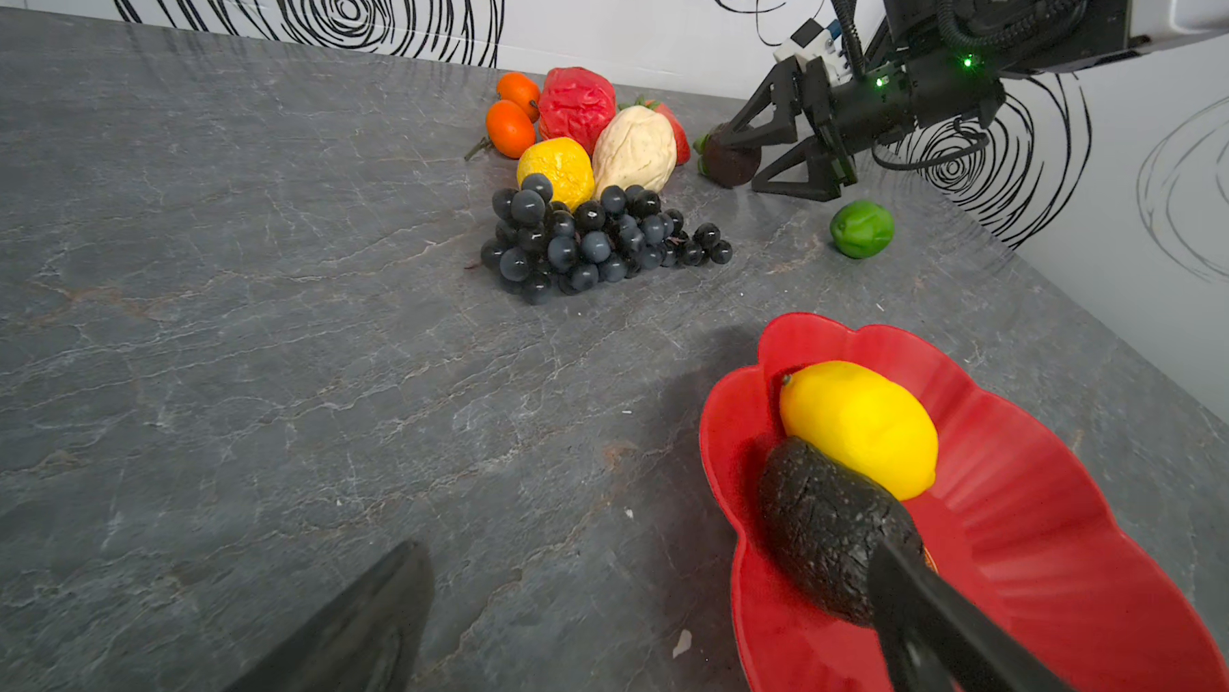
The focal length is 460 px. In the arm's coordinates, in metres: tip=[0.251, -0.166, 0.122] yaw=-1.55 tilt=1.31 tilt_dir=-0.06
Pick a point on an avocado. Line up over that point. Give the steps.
Avocado: pixel (831, 513)
Going straight down, the gripper lands at: (556, 679)
Gap right in the image ≈ 0.100 m
Gap up in the image ≈ 0.050 m
Image right, in the arm's axes = (cos(yaw), sin(yaw)) = (cos(-1.55), sin(-1.55)) = (0.021, -1.000)
Image up, in the arm's axes = (-sin(yaw), cos(yaw)) = (1.000, 0.021)
Move = gap right × image right + gap up × image up = 0.100 × (0.021, -1.000) + 0.050 × (1.000, 0.021) = (0.052, -0.099) m
Goal = tip + move = (0.251, -0.166) + (0.052, -0.099) = (0.303, -0.265) m
Distance to move = √(0.052² + (-0.099)²) = 0.112 m
Already lined up (within 0.02 m)? 0.112 ≥ 0.02, so no
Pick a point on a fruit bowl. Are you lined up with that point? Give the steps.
Fruit bowl: pixel (1027, 541)
Going straight down, the gripper lands at: (556, 679)
Gap right in the image ≈ 0.257 m
Gap up in the image ≈ 0.069 m
Image right, in the arm's axes = (cos(yaw), sin(yaw)) = (cos(-1.55), sin(-1.55)) = (0.021, -1.000)
Image up, in the arm's axes = (-sin(yaw), cos(yaw)) = (1.000, 0.021)
Move = gap right × image right + gap up × image up = 0.257 × (0.021, -1.000) + 0.069 × (1.000, 0.021) = (0.074, -0.256) m
Goal = tip + move = (0.251, -0.166) + (0.074, -0.256) = (0.325, -0.422) m
Distance to move = √(0.074² + (-0.256)²) = 0.266 m
Lined up (within 0.02 m)? 0.266 ≥ 0.02, so no
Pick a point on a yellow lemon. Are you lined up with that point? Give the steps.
Yellow lemon: pixel (844, 407)
Going straight down, the gripper lands at: (556, 679)
Gap right in the image ≈ 0.121 m
Gap up in the image ≈ 0.100 m
Image right, in the arm's axes = (cos(yaw), sin(yaw)) = (cos(-1.55), sin(-1.55)) = (0.021, -1.000)
Image up, in the arm's axes = (-sin(yaw), cos(yaw)) = (1.000, 0.021)
Move = gap right × image right + gap up × image up = 0.121 × (0.021, -1.000) + 0.100 × (1.000, 0.021) = (0.103, -0.119) m
Goal = tip + move = (0.251, -0.166) + (0.103, -0.119) = (0.354, -0.285) m
Distance to move = √(0.103² + (-0.119)²) = 0.157 m
Lined up (within 0.02 m)? 0.157 ≥ 0.02, so no
